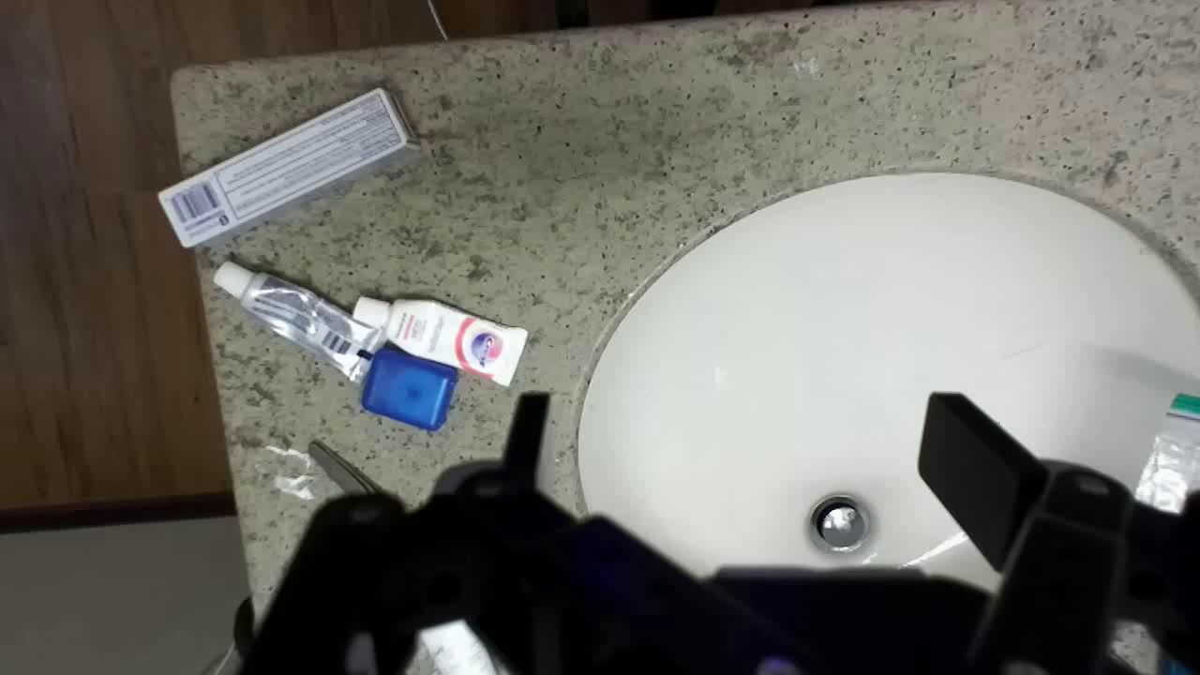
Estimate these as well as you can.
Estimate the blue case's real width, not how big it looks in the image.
I'd put it at 5 centimeters.
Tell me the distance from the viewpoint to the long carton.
The long carton sits about 39 centimeters away.
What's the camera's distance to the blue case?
Looks like 42 centimeters.
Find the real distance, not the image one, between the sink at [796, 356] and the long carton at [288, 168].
I'd say 32 centimeters.
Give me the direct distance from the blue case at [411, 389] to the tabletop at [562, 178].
About 16 centimeters.
